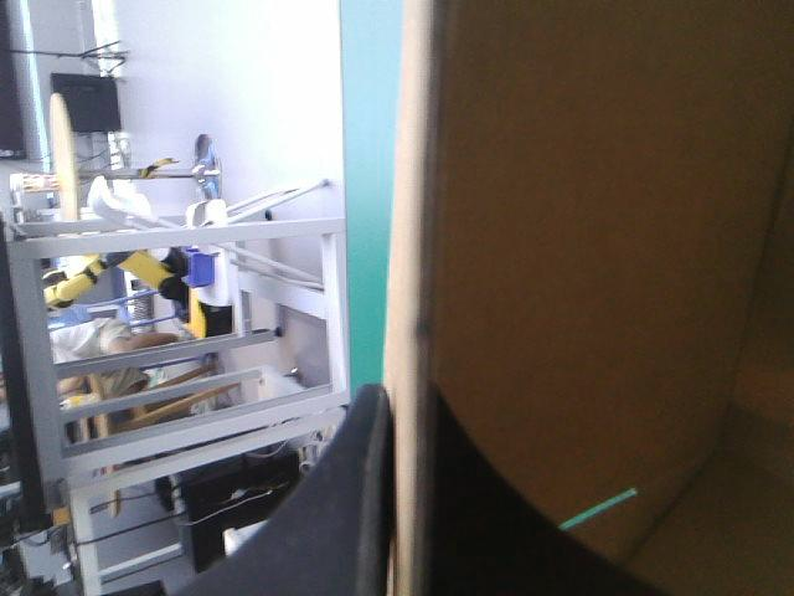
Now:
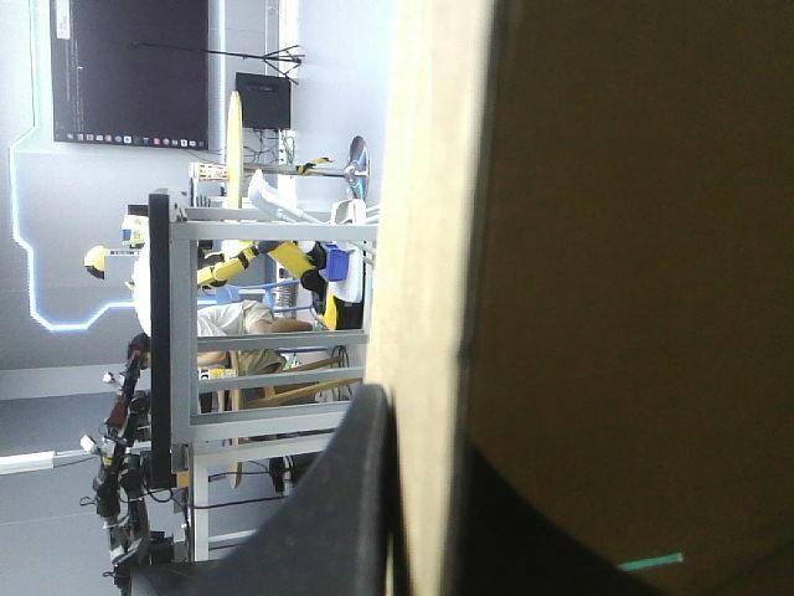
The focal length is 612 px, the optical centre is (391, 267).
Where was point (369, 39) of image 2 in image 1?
[200, 30]
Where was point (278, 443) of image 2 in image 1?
[159, 463]
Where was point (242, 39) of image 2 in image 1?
[53, 36]
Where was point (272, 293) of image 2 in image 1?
[125, 308]
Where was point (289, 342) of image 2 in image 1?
[154, 356]
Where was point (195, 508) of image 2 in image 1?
[79, 544]
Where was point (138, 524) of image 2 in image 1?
[13, 574]
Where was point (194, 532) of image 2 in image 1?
[81, 569]
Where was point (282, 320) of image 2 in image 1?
[142, 335]
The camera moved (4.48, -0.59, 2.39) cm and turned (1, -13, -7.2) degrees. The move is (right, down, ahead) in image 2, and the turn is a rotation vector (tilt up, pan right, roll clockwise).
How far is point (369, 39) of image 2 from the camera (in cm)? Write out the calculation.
Match in image 1: (200, 30)
Lens distortion: small
With the camera's turn undone = (200, 30) rotated by (-1, 13, 7.2) degrees = (374, 38)
Disparity in x = 374 - 369 = 5 px, too small to triangulate
Estimated depth ≈ 372.6 cm
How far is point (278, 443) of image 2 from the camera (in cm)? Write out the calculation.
Match in image 1: (159, 463)
Lens distortion: small
With the camera's turn undone = (159, 463) rotated by (-1, 13, 7.2) degrees = (285, 442)
Disparity in x = 285 - 278 = 7 px, too small to triangulate
Estimated depth ≈ 244.2 cm
